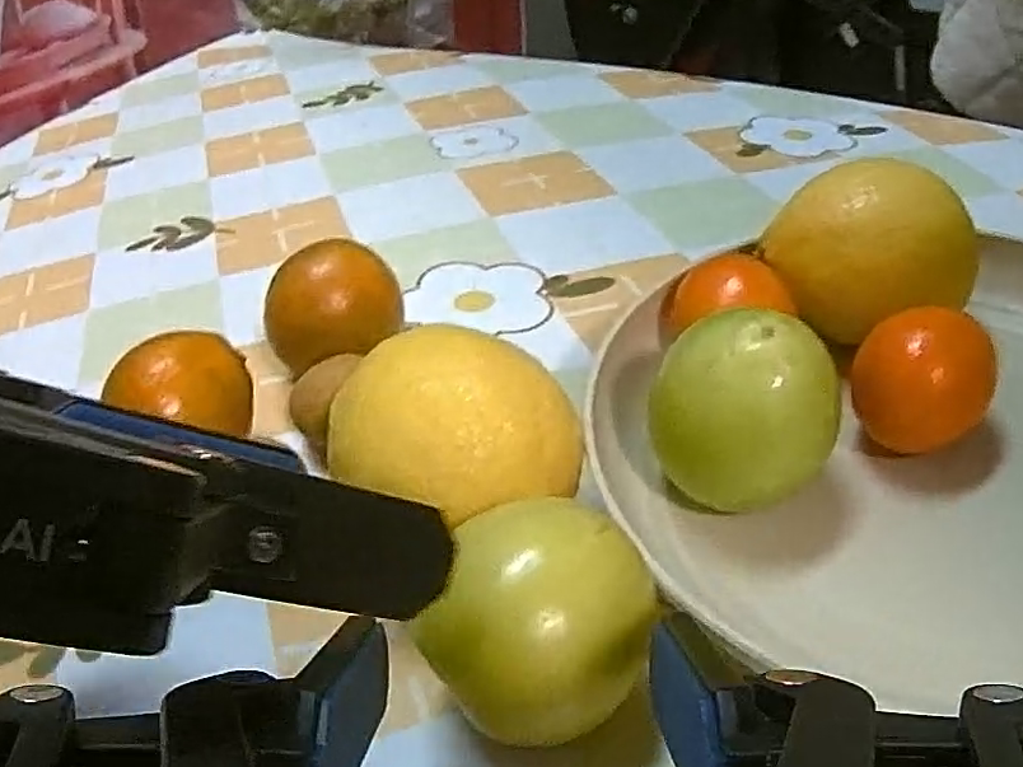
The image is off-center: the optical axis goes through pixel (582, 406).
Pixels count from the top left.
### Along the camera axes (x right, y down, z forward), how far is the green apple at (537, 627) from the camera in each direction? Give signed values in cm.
(0.2, 3.2, 14.1)

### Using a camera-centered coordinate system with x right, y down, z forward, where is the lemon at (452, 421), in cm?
(-1.5, 0.1, 19.8)

